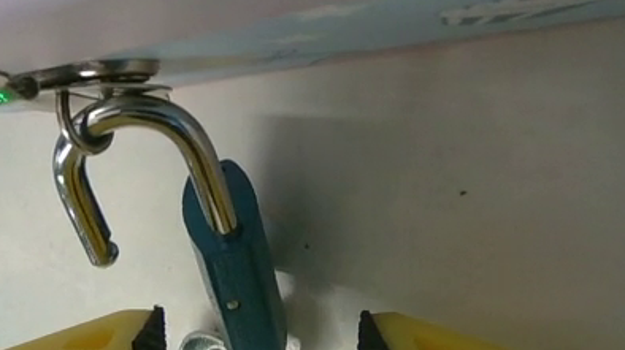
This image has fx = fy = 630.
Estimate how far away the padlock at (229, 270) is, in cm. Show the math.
Real size ≈ 1.1 cm
Edges: (203, 278), (271, 258)
Size in the image = √((271 - 203)² + (278 - 258)²) = 71 px
Distance = focal length × real size / size in the image = 630 × 1.1 / 71 = 9.8 cm
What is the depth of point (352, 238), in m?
0.104
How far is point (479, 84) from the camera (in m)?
0.092
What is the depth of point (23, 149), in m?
0.154
